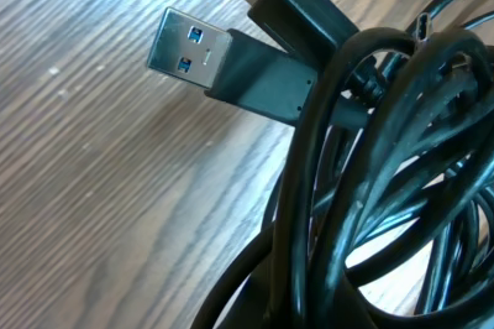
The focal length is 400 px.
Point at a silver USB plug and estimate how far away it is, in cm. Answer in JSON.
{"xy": [190, 46], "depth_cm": 7.5}
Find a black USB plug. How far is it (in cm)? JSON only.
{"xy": [248, 74], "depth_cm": 8.1}
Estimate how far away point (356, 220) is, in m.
0.073
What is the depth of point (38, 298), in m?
0.199
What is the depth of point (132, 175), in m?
0.204
